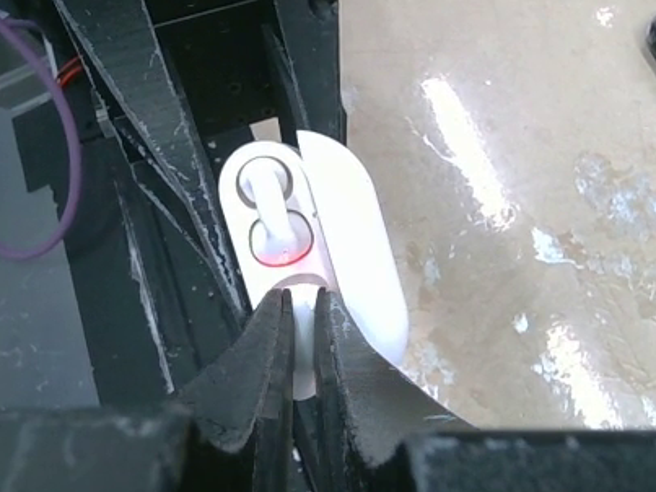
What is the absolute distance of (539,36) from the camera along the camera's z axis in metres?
0.413

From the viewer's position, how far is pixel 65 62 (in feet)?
1.523

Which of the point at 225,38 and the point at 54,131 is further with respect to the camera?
the point at 54,131

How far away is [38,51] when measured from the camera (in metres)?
0.468

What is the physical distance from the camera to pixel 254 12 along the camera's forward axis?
0.185m

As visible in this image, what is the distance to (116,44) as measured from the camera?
0.152 meters

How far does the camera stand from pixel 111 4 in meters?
0.148

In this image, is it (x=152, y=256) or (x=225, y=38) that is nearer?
(x=225, y=38)

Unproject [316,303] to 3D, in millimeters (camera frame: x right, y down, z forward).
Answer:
(-3, 12, 140)

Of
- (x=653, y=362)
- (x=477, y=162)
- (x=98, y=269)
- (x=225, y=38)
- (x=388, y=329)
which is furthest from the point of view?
(x=98, y=269)

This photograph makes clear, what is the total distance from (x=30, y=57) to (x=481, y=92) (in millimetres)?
333

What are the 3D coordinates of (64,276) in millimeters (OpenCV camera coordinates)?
(-180, 20, 431)

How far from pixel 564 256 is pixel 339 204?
26.5cm

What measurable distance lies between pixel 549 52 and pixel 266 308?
1.151 ft

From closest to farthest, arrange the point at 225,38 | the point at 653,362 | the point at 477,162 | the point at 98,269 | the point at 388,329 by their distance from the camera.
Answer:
the point at 388,329
the point at 225,38
the point at 653,362
the point at 477,162
the point at 98,269

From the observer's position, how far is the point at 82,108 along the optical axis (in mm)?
451

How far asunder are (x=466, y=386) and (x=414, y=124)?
0.548 ft

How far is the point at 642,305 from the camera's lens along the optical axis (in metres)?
0.362

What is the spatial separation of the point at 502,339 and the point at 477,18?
0.213 meters

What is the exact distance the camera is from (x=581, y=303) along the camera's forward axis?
1.207ft

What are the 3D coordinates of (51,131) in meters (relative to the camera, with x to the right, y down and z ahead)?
(-0.204, -0.085, 0.462)

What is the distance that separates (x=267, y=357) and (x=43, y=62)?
0.447 metres

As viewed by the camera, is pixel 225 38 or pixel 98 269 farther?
pixel 98 269
